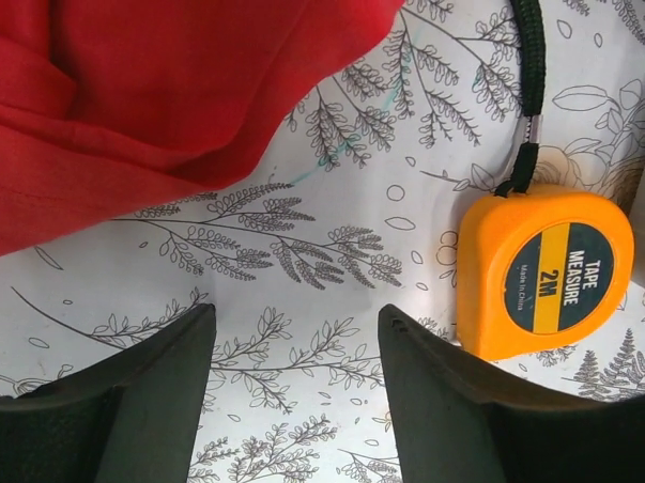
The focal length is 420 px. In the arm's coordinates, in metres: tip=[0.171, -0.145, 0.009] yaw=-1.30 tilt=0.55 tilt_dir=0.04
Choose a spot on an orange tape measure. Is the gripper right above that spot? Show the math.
Orange tape measure: at (543, 277)
Spot straight below the gripper: (292, 308)
Error right in the image: about 0.082 m
Error up in the image: about 0.017 m
Image right, in the arm's axes = (cos(yaw), sin(yaw)) = (cos(-1.30), sin(-1.30)) = (0.267, -0.964)
Image up, in the arm's axes = (-sin(yaw), cos(yaw)) = (0.964, 0.267)
Move = error right * image right + error up * image up = 0.082 * (0.267, -0.964) + 0.017 * (0.964, 0.267) = (0.038, -0.075) m
Goal = tip + move = (0.171, -0.145) + (0.038, -0.075) = (0.209, -0.220) m
Length of the move = sqrt(0.038^2 + (-0.075)^2) = 0.084 m
Lined up (within 0.02 m)? 0.084 >= 0.02, so no
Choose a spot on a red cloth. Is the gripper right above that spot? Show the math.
Red cloth: at (121, 96)
Spot straight below the gripper: (292, 308)
Error right in the image: about -0.046 m
Error up in the image: about 0.072 m
Image right, in the arm's axes = (cos(yaw), sin(yaw)) = (cos(-1.30), sin(-1.30)) = (0.267, -0.964)
Image up, in the arm's axes = (-sin(yaw), cos(yaw)) = (0.964, 0.267)
Move = error right * image right + error up * image up = -0.046 * (0.267, -0.964) + 0.072 * (0.964, 0.267) = (0.057, 0.064) m
Goal = tip + move = (0.171, -0.145) + (0.057, 0.064) = (0.228, -0.081) m
Length of the move = sqrt(0.057^2 + 0.064^2) = 0.086 m
Lined up (within 0.02 m)? 0.086 >= 0.02, so no
